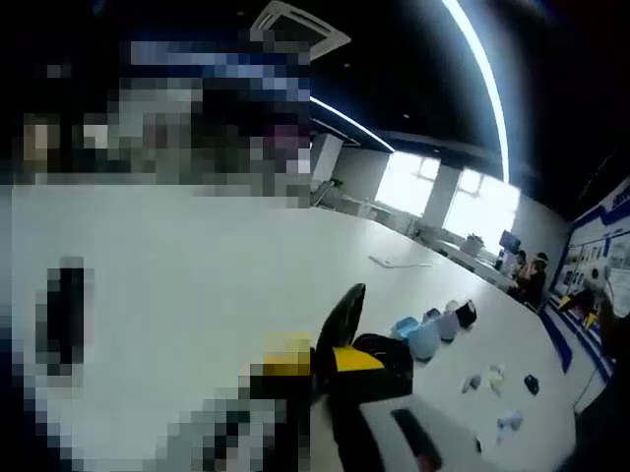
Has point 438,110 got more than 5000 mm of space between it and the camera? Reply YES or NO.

NO

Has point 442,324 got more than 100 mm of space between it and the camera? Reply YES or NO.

YES

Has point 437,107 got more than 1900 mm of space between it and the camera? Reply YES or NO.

YES

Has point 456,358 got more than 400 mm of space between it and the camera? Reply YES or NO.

NO

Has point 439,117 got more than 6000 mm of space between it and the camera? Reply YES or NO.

NO

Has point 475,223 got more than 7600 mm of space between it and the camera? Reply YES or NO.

NO

